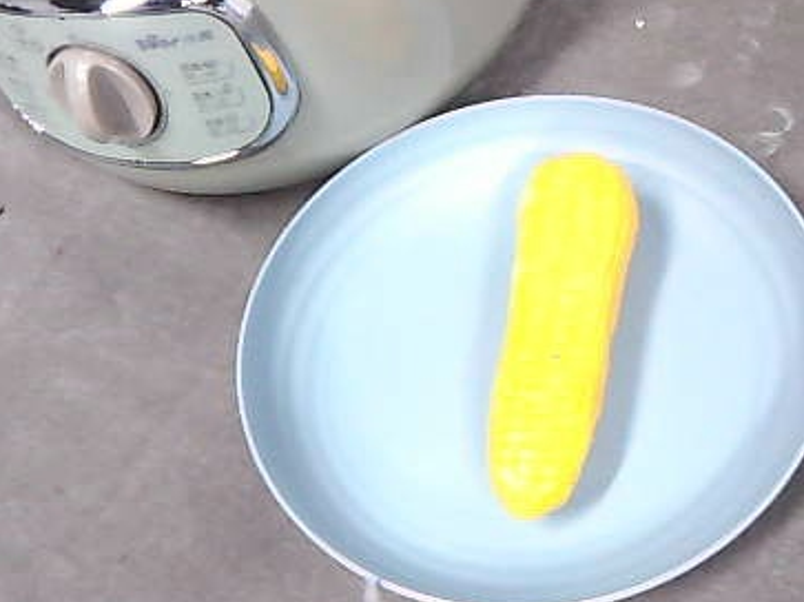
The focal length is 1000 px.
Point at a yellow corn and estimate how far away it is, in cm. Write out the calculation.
Pixel: (576, 226)
Edges: (506, 329), (609, 343)
Apparent span = sqrt((609 - 506)**2 + (343 - 329)**2) = 104 px
True span ~ 3.4 cm
Depth = focal length * true span / apparent span = 1000 * 3.4 / 104 = 32.7 cm
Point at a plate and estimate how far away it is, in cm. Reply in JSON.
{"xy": [375, 315], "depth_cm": 37.7}
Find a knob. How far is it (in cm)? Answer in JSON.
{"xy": [105, 94], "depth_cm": 34.0}
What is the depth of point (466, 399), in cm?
35.4
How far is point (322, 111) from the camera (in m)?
0.362
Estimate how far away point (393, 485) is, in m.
0.346
